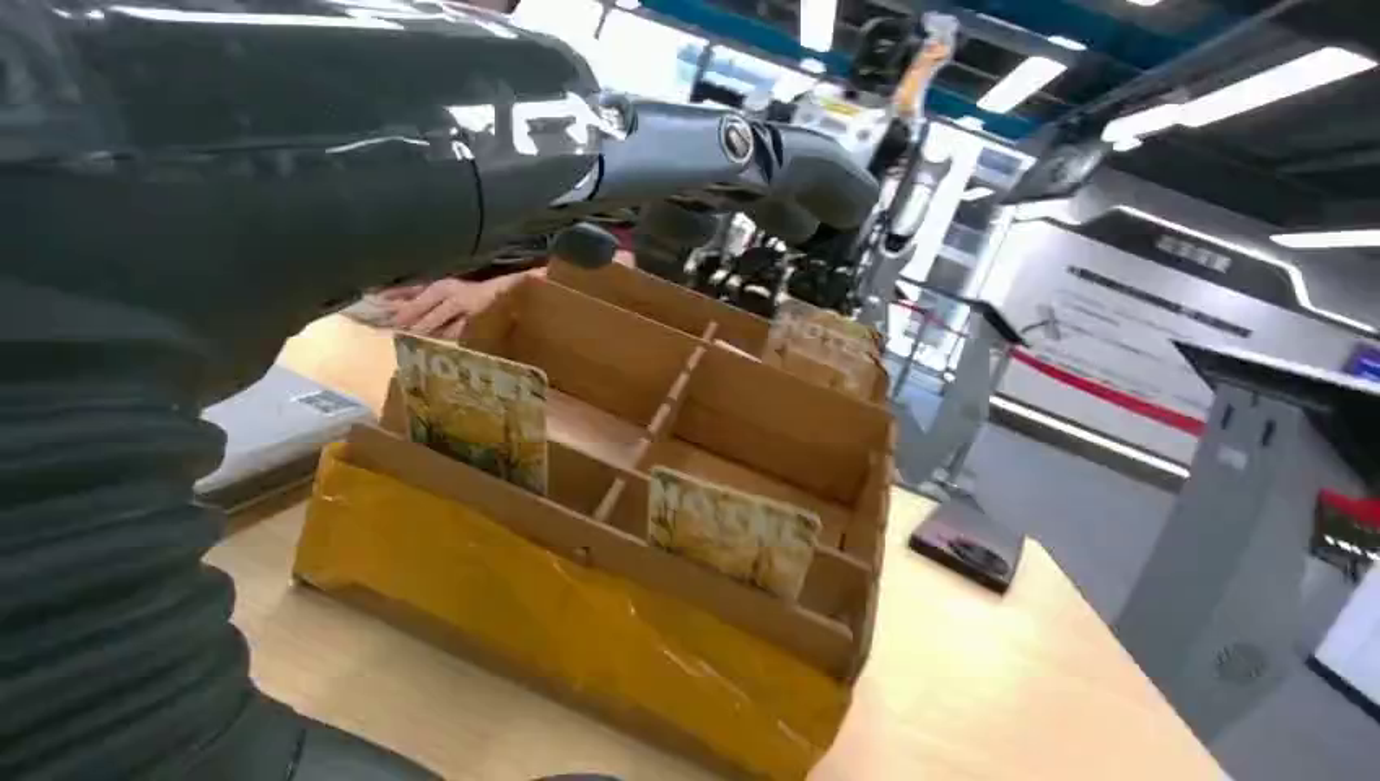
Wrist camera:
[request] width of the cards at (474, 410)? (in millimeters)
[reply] 54 mm
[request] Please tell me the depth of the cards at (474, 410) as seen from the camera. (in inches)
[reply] 9.1 in
